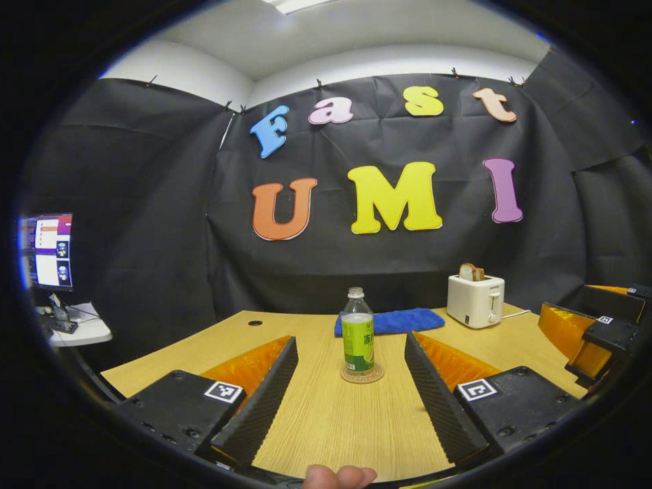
What's the depth of pixel (385, 291) in this frame?
[a] 137.6cm
[b] 70.0cm

[b] 70.0cm

What's the depth of pixel (476, 338) in this frame?
[a] 57.6cm
[b] 27.6cm
[c] 39.9cm

[c] 39.9cm

What's the depth of pixel (452, 133) in this frame?
[a] 124.1cm
[b] 67.8cm
[c] 37.0cm
[d] 227.3cm

[b] 67.8cm

What's the depth of pixel (218, 133) in this frame?
[a] 99.5cm
[b] 25.5cm
[c] 40.1cm
[d] 63.2cm

[a] 99.5cm

What's the depth of pixel (471, 153) in this frame?
[a] 65.6cm
[b] 45.1cm

[a] 65.6cm

What's the depth of pixel (269, 174) in this frame?
[a] 181.5cm
[b] 90.6cm
[c] 729.0cm
[d] 363.7cm

[b] 90.6cm

Tell me how far it is between pixel (452, 133) and pixel (269, 174).
[a] 81.8cm
[b] 158.0cm

[a] 81.8cm

So how far away from us is pixel (200, 369) in this picture?
[a] 33.4cm
[b] 4.9cm
[c] 9.3cm
[d] 17.7cm

[a] 33.4cm

